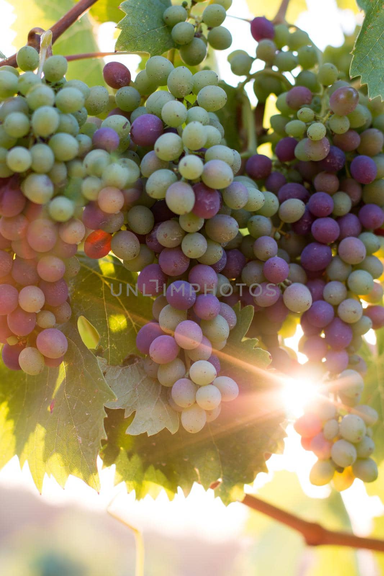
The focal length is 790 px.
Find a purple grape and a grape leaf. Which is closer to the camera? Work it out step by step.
Purple grape: pixel (206, 201), depth ≈ 29.2 cm
Grape leaf: pixel (213, 443), depth ≈ 35.1 cm
Depths: 29.2 < 35.1
Answer: purple grape
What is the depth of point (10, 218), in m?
0.29
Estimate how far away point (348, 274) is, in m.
0.36
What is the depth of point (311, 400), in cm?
35.8
